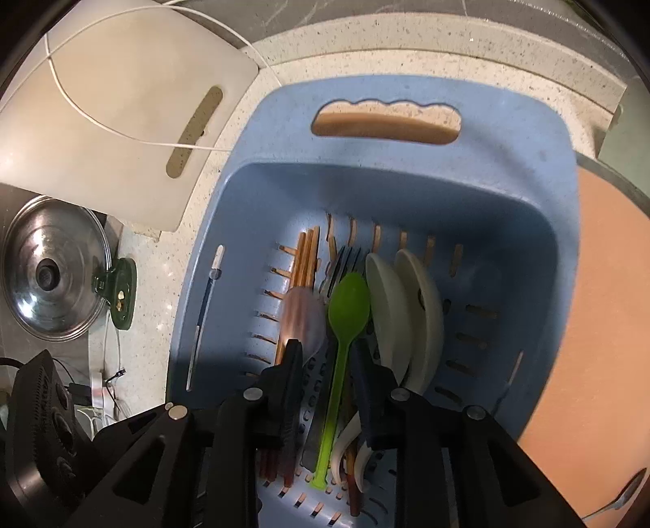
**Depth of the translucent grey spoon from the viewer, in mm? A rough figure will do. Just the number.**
153

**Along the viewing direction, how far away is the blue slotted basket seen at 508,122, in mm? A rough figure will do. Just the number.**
67

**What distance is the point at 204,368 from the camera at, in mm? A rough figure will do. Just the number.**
153

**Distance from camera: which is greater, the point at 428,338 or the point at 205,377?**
point at 205,377

